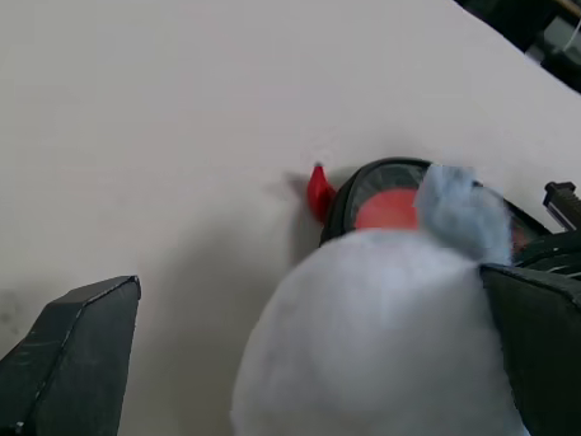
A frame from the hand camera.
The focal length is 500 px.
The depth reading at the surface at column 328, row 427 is 9.5 centimeters.
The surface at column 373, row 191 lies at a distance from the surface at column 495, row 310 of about 11.7 centimeters.
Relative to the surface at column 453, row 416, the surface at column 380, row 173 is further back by 12.8 centimeters.
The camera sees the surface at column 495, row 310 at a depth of 9.8 centimeters.
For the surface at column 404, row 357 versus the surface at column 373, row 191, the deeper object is the surface at column 373, row 191.
